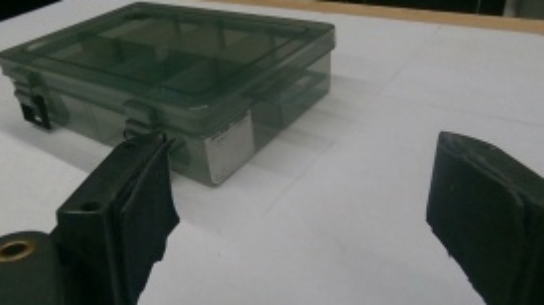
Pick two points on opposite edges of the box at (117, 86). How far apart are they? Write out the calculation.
Real span ≈ 20.5 cm
Edge pixels: (4, 74), (307, 108)
Span in the image = √((307 - 4)² + (108 - 74)²) = 305 px
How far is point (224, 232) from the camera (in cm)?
19.7
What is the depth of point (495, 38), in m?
0.353
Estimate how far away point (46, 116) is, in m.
0.284
